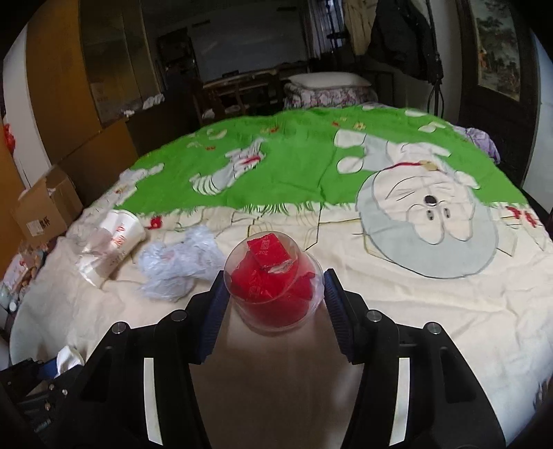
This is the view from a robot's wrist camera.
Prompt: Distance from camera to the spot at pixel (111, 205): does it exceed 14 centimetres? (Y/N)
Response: Y.

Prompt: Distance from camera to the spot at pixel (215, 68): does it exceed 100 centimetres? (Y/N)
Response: Y.

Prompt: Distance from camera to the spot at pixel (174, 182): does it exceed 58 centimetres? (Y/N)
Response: N.

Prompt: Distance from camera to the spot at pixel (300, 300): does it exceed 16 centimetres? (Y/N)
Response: N.

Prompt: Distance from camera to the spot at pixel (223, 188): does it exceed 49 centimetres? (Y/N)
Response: N.

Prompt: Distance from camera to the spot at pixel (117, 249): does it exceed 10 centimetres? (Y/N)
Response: Y.

